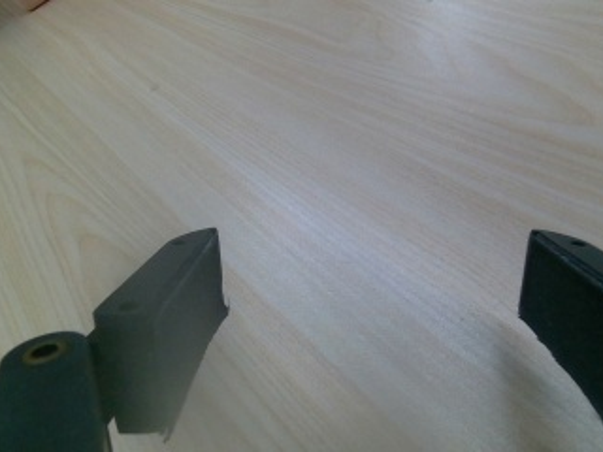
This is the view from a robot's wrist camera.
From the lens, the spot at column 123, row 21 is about 30.2 centimetres away.
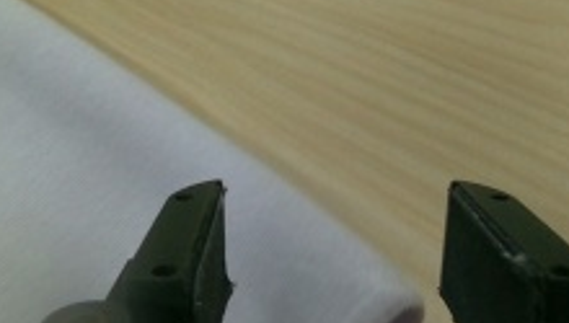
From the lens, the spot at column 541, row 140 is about 16.2 centimetres away.
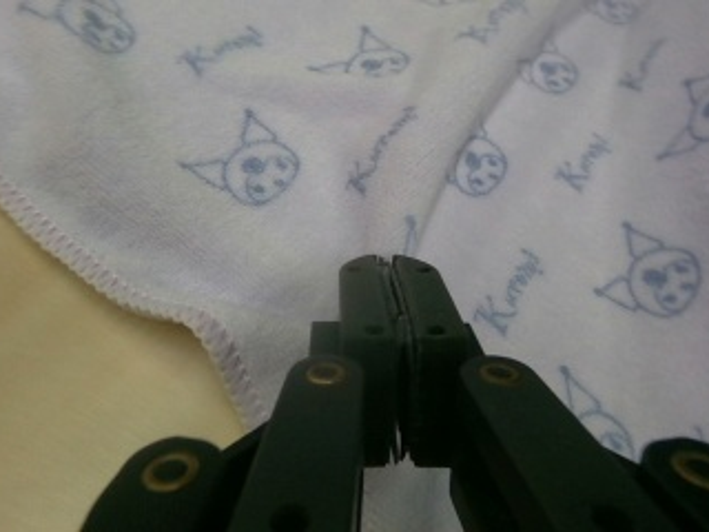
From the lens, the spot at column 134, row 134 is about 15.5 centimetres away.
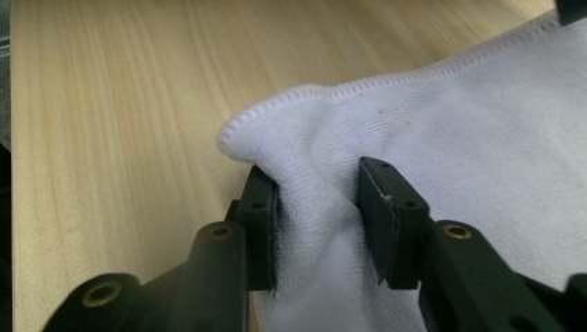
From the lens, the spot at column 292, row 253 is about 8.6 centimetres away.
